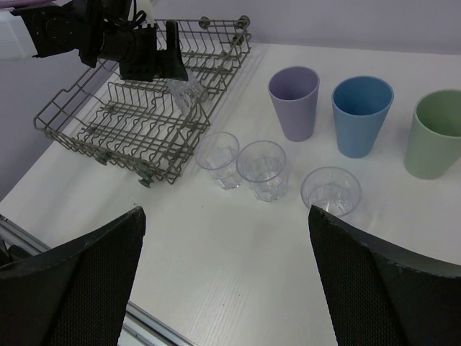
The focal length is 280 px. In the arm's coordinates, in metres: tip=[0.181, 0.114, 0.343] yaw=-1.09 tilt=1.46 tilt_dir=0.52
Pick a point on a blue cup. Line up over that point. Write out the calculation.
Blue cup: pixel (362, 99)
Going straight down, the gripper lands at: (289, 307)
Offset right in the picture ≈ 0.167 m
Offset up in the picture ≈ 0.299 m
Picture right, in the arm's axes = (cos(yaw), sin(yaw)) = (cos(-1.09), sin(-1.09)) = (0.462, -0.887)
Picture up, in the arm's axes = (-sin(yaw), cos(yaw)) = (0.887, 0.462)
Move = offset right × picture right + offset up × picture up = 0.167 × (0.462, -0.887) + 0.299 × (0.887, 0.462) = (0.342, -0.010) m
New position = tip + move = (0.181, 0.114) + (0.342, -0.010) = (0.523, 0.104) m
Distance to move = √(0.342² + (-0.010)²) = 0.342 m
Lined up to begin with (within 0.02 m)? 0.342 ≥ 0.02, so no
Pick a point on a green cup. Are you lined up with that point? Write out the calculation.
Green cup: pixel (434, 140)
Going straight down, the gripper lands at: (289, 307)
Offset right in the picture ≈ 0.223 m
Offset up in the picture ≈ 0.175 m
Picture right, in the arm's axes = (cos(yaw), sin(yaw)) = (cos(-1.09), sin(-1.09)) = (0.462, -0.887)
Picture up, in the arm's axes = (-sin(yaw), cos(yaw)) = (0.887, 0.462)
Move = offset right × picture right + offset up × picture up = 0.223 × (0.462, -0.887) + 0.175 × (0.887, 0.462) = (0.258, -0.117) m
New position = tip + move = (0.181, 0.114) + (0.258, -0.117) = (0.439, -0.003) m
Distance to move = √(0.258² + (-0.117)²) = 0.283 m
Lined up (within 0.02 m)? 0.283 ≥ 0.02, so no
